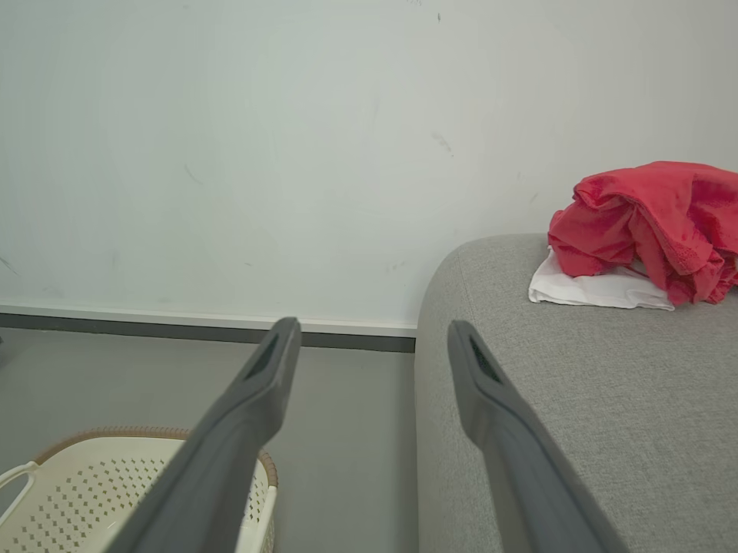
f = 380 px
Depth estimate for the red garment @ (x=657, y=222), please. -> 27.4 cm
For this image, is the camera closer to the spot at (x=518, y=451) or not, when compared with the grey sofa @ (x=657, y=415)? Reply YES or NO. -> YES
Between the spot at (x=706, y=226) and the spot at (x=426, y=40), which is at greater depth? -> the spot at (x=426, y=40)
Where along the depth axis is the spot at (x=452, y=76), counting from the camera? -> 55.6 cm
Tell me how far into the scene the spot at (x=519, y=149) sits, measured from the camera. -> 59.3 cm
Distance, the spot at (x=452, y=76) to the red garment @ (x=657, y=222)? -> 38.9 cm
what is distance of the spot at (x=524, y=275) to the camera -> 39.5 cm
